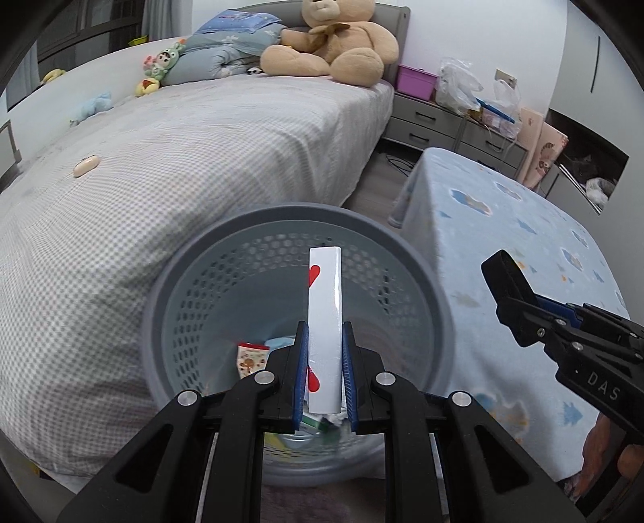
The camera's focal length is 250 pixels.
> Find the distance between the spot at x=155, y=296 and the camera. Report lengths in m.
approximately 0.176 metres
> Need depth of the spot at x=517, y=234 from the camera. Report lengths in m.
approximately 0.328 metres
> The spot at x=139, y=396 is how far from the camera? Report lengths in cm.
approximately 16.9 centimetres
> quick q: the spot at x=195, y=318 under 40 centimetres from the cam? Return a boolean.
true
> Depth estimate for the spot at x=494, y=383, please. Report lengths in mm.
approximately 170 millimetres
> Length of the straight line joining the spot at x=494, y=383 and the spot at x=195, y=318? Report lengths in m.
approximately 0.306 metres
